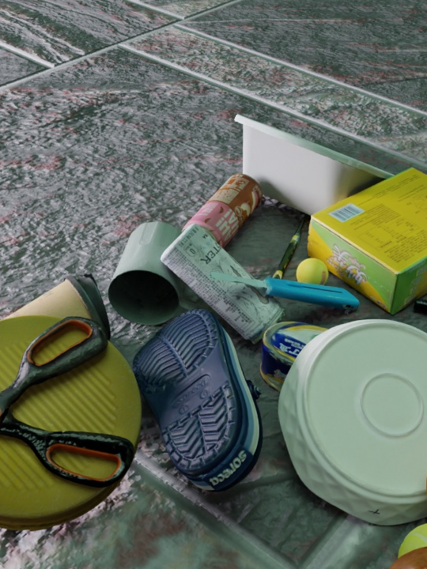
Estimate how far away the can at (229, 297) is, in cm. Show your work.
Edge pixels: (176, 237), (267, 327)
True size across the line of sight ≈ 14.6 cm
Size in pixels = √((267 - 176)² + (327 - 237)²) = 128 px
Focal length ≈ 730 px
Depth = focal length · true size / size in pixels = 730 · 14.6 / 128 = 83.3 cm
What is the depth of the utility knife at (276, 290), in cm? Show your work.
Edge pixels: (214, 278), (359, 301)
True size across the line of sight ≈ 16.8 cm
Size in pixels = √((359 - 214)² + (301 - 278)²) = 147 px
Depth = focal length · true size / size in pixels = 730 · 16.8 / 147 = 83.4 cm
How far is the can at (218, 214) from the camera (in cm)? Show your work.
Edge pixels: (238, 173), (185, 229)
True size across the line of sight ≈ 10.6 cm
Size in pixels = √((238 - 185)² + (229 - 173)²) = 77 px
Depth = focal length · true size / size in pixels = 730 · 10.6 / 77 = 100.5 cm
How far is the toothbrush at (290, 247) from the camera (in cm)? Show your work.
Edge pixels: (308, 215), (276, 278)
True size across the line of sight ≈ 9.6 cm
Size in pixels = √((308 - 276)² + (278 - 215)²) = 71 px
Depth = focal length · true size / size in pixels = 730 · 9.6 / 71 = 98.7 cm
